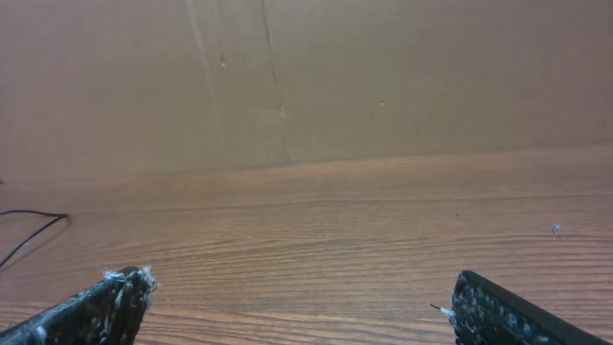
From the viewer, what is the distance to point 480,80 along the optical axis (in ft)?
1.771

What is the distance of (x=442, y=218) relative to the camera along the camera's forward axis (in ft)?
1.365

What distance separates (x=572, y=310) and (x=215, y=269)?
36.9cm

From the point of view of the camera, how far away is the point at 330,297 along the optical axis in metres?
0.325

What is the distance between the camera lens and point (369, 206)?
47.1 cm

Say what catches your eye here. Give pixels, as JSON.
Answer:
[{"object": "cables", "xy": [57, 218]}]

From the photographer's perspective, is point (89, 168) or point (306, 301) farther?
point (89, 168)

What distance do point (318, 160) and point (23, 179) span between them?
0.799 m

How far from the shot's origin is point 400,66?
55.2cm

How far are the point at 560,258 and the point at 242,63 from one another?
560mm

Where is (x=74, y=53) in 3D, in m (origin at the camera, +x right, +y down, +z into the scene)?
(-0.480, -0.247, 0.643)

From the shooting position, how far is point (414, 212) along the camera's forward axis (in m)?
0.440

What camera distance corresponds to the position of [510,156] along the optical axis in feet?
1.788

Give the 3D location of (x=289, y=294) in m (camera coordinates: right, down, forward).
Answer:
(-0.015, 0.134, 0.337)

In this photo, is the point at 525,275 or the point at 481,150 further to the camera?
the point at 481,150

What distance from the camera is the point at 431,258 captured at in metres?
0.353

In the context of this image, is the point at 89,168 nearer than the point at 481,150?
No

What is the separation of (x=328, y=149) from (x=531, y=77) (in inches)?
14.76
